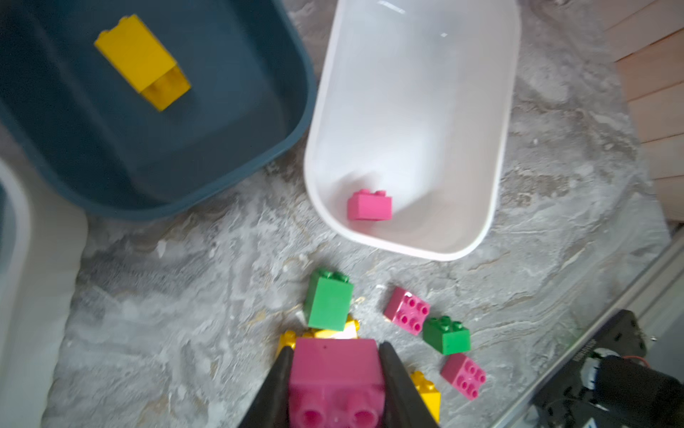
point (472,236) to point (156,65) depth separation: 3.4 cm
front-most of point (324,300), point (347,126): Point (324,300)
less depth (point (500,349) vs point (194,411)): Point (194,411)
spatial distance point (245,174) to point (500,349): 33.2 cm
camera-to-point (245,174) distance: 15.0 cm
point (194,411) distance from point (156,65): 25.2 cm
